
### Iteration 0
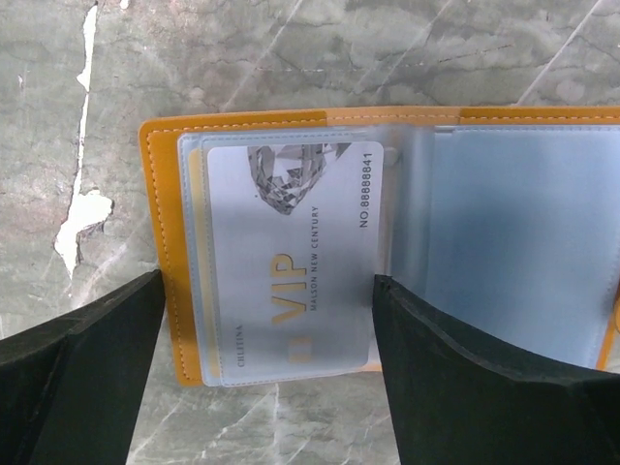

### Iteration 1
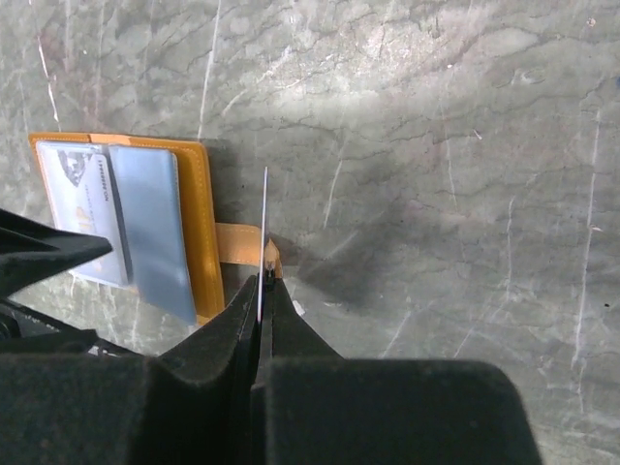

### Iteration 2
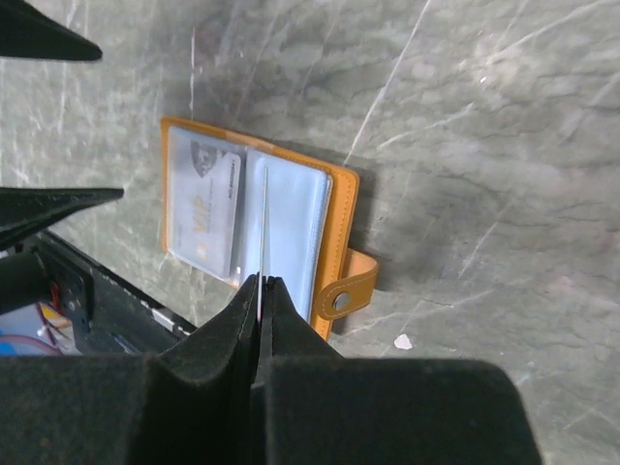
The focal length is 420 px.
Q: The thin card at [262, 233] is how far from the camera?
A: 9.7 inches
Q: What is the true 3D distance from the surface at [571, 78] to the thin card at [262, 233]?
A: 6.4 inches
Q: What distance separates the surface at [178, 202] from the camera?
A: 11.3 inches
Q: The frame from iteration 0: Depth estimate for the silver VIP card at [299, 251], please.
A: 5.3 inches
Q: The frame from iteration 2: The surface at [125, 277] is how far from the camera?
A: 15.1 inches
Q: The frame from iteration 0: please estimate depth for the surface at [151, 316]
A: 5.2 inches
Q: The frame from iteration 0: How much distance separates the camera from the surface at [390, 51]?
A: 5.2 inches
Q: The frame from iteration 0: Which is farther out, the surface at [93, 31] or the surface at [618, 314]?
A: The surface at [618, 314]
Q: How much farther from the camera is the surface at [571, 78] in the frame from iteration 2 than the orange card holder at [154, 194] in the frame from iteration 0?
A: 1.1 inches
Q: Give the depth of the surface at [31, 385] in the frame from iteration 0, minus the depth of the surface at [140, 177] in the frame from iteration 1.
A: -5.6 inches
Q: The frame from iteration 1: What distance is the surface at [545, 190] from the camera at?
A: 5.7 inches
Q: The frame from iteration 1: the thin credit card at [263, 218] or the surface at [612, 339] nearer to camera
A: The surface at [612, 339]
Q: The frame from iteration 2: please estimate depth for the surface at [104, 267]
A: 16.3 inches
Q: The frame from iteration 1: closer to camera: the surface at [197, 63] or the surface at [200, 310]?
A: The surface at [197, 63]
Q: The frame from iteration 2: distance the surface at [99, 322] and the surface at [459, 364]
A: 18.5 inches
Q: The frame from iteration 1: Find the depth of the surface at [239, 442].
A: 2.5 inches
